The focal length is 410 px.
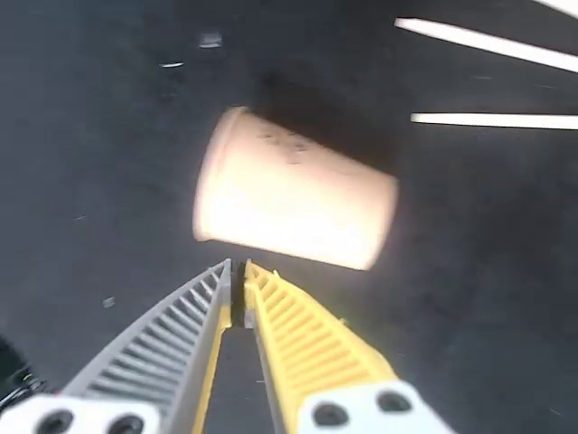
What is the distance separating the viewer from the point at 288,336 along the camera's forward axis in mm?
103

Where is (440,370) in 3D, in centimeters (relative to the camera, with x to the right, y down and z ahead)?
(10.5, 10.3, 26.9)

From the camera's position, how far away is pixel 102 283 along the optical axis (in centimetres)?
35.3

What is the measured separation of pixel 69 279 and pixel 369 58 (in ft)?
1.013

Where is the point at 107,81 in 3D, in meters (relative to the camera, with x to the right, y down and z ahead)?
(-0.119, -0.091, 0.289)

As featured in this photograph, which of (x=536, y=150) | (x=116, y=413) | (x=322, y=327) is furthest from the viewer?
(x=536, y=150)

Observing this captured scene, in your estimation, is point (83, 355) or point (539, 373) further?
point (83, 355)

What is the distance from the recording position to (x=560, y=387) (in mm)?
244

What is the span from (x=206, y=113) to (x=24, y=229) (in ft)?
0.705

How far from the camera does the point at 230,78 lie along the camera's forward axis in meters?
0.257

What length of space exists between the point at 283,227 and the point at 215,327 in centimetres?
8.5

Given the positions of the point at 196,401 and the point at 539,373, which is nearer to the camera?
the point at 196,401

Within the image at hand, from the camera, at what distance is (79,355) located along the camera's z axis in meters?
0.391

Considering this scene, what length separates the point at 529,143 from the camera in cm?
21.2

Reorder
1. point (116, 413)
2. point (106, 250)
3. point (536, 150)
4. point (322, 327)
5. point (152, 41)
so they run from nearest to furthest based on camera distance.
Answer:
point (116, 413)
point (322, 327)
point (536, 150)
point (152, 41)
point (106, 250)

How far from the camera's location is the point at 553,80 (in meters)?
0.201

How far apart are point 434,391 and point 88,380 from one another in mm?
254

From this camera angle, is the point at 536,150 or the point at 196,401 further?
the point at 536,150

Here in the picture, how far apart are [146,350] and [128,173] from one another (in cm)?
24.1

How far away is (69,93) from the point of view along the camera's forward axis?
0.304 metres

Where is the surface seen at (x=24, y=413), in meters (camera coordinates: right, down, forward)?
(-0.043, 0.035, 0.070)

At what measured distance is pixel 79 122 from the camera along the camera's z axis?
31.0cm

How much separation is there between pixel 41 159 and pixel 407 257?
0.957ft
